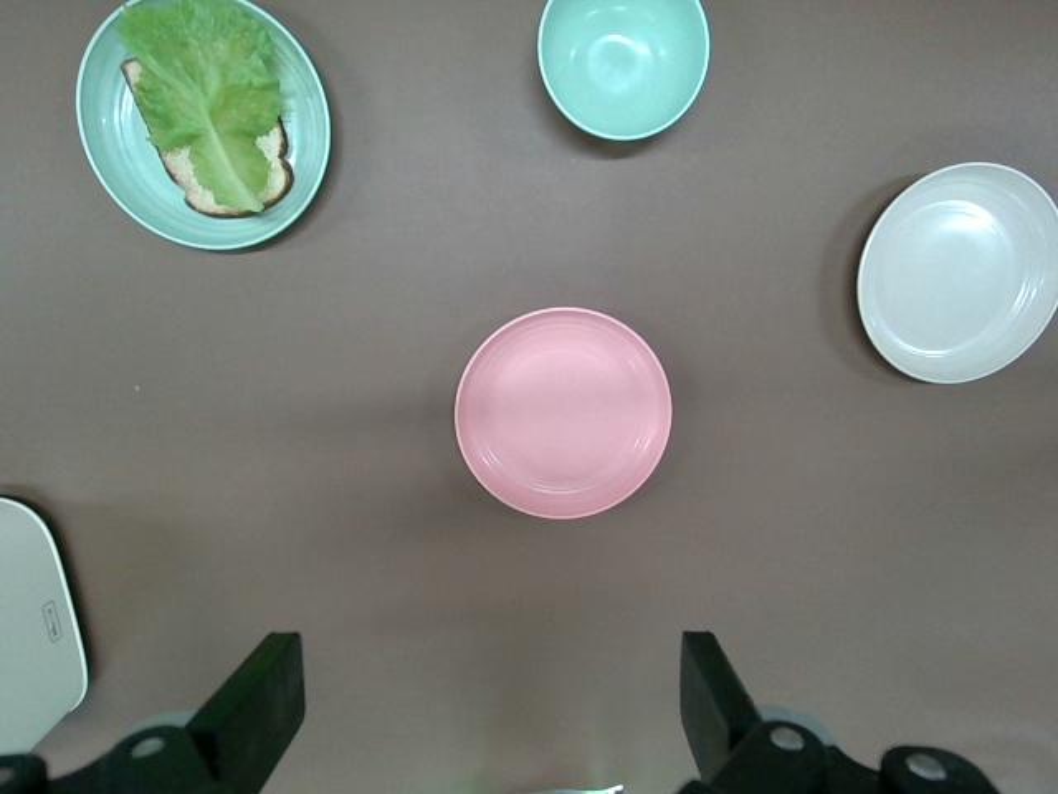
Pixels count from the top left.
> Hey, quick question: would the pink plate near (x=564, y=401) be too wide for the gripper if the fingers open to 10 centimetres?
yes
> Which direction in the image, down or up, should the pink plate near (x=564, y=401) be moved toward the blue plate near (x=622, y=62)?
up
